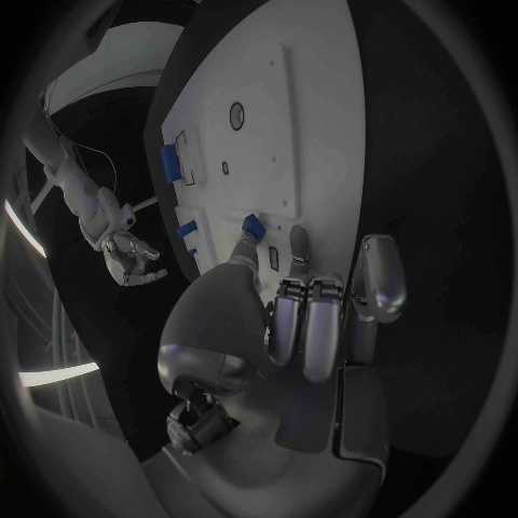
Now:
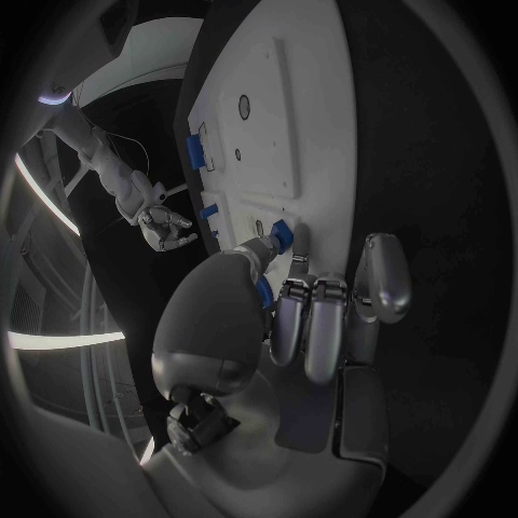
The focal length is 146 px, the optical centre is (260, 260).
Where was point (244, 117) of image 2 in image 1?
[236, 127]
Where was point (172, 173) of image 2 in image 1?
[138, 186]
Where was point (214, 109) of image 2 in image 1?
[195, 117]
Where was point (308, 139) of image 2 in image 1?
[311, 156]
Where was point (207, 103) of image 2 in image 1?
[187, 110]
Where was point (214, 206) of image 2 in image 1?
[192, 223]
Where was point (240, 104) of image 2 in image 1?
[231, 112]
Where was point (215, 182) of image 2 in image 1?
[193, 197]
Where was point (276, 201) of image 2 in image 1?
[270, 218]
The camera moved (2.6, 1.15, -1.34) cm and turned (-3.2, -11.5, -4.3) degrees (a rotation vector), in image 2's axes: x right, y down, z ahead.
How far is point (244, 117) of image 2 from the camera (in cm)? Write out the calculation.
In image 1: (236, 127)
Lens distortion: too large to triangulate
Depth ≈ 13.1 cm
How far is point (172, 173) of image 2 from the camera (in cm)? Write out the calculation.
In image 1: (138, 186)
Lens distortion: too large to triangulate
Depth ≈ 106.3 cm
